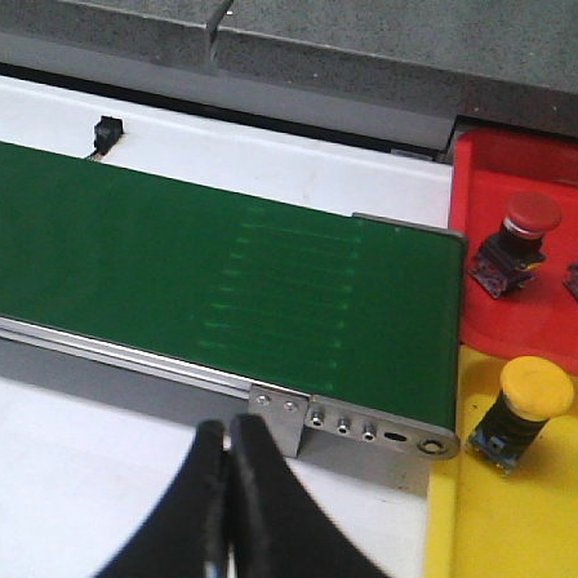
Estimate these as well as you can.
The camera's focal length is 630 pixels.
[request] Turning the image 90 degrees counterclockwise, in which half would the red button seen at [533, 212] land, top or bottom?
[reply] top
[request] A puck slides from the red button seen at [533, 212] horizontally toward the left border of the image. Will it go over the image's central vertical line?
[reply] yes
